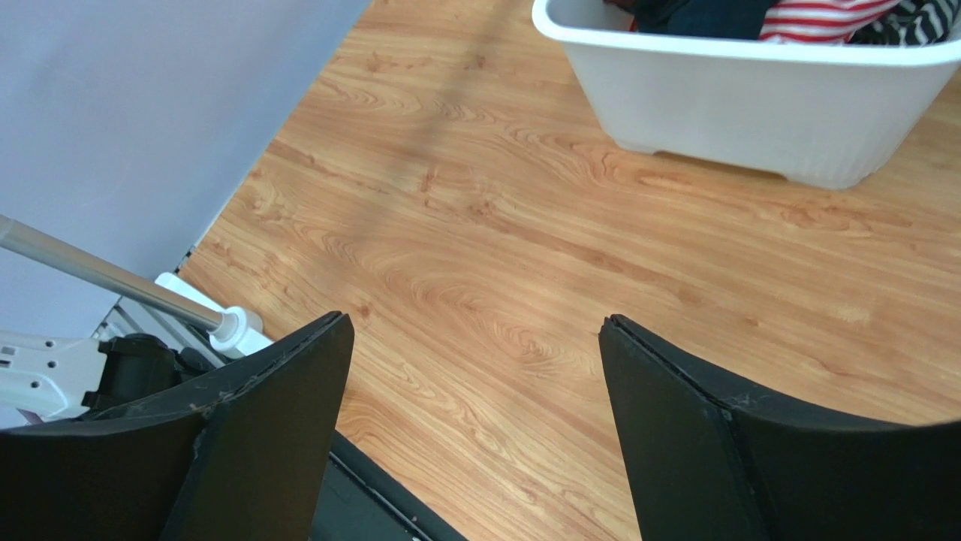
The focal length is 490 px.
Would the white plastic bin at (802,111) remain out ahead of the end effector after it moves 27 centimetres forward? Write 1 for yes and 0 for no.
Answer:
0
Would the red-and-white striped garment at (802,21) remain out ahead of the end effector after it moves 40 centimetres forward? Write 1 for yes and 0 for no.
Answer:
0
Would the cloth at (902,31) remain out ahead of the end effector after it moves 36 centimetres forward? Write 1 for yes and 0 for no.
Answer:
0
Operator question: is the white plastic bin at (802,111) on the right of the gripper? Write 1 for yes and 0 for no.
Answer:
1
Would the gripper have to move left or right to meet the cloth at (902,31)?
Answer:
Right.
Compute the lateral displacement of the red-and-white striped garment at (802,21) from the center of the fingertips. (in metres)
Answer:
Right: 0.211 metres.
